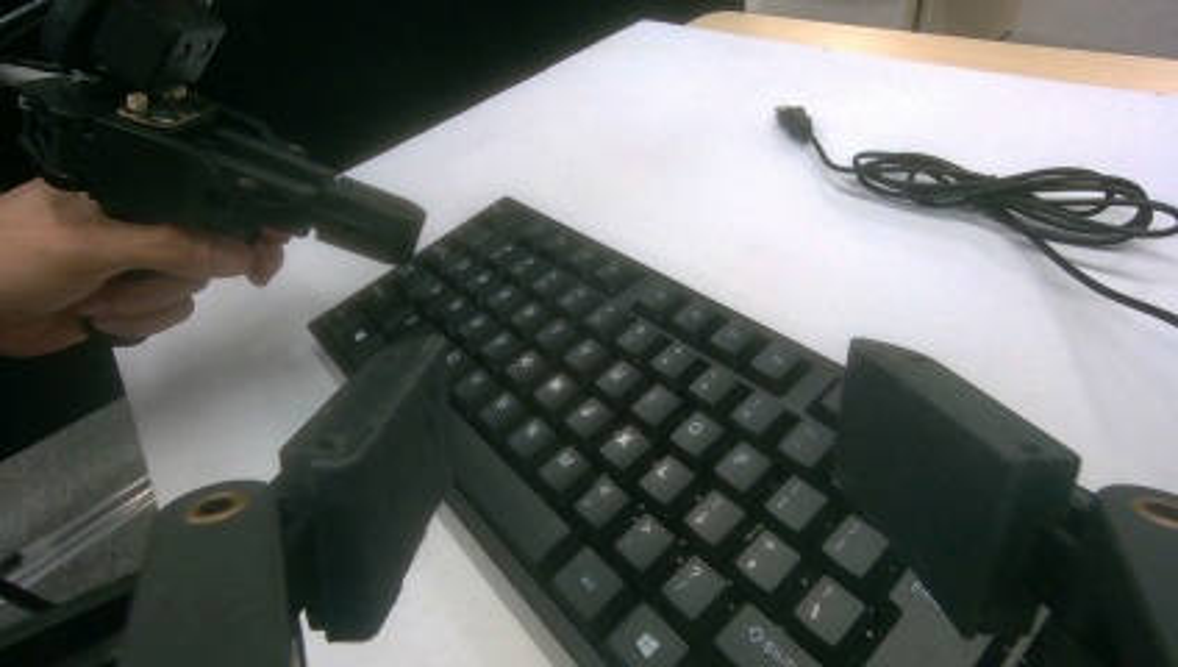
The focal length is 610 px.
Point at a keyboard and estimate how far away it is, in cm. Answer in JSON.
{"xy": [657, 512], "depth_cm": 18.3}
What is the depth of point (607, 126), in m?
0.423
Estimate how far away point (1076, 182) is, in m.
0.252
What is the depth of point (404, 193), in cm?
40.8
